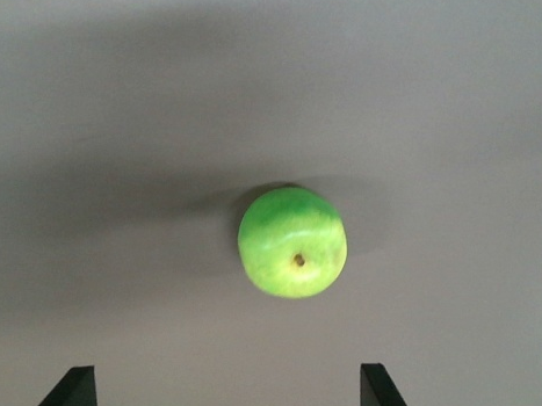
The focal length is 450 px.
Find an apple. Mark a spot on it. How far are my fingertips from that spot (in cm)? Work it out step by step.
Where the fingertips would meet: at (228, 372), depth ≈ 16.4 cm
Apple: at (294, 241), depth ≈ 31.4 cm
Ahead = object depth − fingertip depth = 31.4 − 16.4 = 15.0 cm
Right of the fingertips ≈ 3.6 cm
Down from the fingertips ≈ -3.7 cm
Total distance = √(ahead² + right² + down²) = √(15.0² + 3.6² + (-3.7)²) = 15.9 cm
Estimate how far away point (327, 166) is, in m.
0.36
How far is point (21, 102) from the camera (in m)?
0.32
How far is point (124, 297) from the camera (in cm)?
39.8
